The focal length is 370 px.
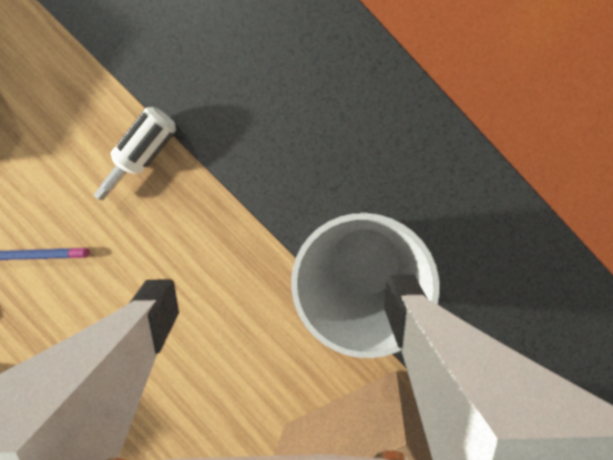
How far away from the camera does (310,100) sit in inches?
10.42

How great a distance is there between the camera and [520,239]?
0.249m

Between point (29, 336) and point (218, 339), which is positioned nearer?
point (218, 339)

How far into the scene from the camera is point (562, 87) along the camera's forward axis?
0.932 meters

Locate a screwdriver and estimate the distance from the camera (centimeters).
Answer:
[138, 147], 26.4 centimeters

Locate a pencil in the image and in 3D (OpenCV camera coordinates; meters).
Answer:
(22,254), at (-0.232, 0.020, 0.308)

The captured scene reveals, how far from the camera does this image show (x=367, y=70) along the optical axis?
0.840 feet

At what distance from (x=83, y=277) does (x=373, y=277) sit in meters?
0.233

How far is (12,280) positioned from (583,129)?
1166 millimetres

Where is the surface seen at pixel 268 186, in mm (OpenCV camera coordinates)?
(-28, -32, 276)

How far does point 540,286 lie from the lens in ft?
0.819

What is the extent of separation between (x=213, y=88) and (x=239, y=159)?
56 mm

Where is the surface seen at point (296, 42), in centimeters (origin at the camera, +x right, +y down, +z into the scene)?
(-0.7, -13.3, 26.3)

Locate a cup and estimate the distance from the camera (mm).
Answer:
(356,280), 266 mm

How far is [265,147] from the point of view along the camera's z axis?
10.76 inches

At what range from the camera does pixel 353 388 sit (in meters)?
0.278

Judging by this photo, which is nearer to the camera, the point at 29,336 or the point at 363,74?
the point at 363,74

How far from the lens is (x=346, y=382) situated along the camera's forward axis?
27.8 centimetres

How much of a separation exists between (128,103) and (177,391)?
0.230 meters
